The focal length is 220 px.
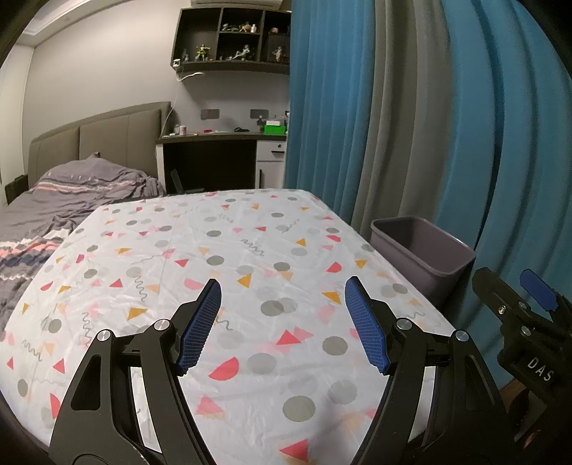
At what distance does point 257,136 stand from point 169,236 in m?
1.167

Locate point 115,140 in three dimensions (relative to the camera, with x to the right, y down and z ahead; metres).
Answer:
(-1.377, -0.720, 1.287)

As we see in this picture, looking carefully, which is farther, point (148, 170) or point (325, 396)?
point (148, 170)

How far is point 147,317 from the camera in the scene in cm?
23.9

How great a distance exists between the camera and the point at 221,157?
157.1 centimetres

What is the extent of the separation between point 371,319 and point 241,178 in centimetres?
162.9

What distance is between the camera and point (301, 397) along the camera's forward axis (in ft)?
0.562

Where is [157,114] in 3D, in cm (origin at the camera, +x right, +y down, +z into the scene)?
(-102.6, -92.5, 139.2)

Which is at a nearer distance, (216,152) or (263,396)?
(263,396)

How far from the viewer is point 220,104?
168.9 cm

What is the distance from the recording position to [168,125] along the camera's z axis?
1.507 meters

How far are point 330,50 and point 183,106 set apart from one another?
1.411m

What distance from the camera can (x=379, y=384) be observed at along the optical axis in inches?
7.10

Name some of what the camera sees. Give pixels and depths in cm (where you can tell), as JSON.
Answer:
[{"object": "grey-purple trash bin", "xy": [425, 246], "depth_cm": 53.0}, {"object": "desk", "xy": [215, 143]}, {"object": "white patterned cloth", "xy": [228, 250], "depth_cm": 41.0}]

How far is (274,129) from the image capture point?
1.693 metres

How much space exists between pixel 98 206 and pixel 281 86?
180.0 cm

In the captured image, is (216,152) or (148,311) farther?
(216,152)

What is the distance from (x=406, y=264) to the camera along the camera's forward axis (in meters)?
0.373
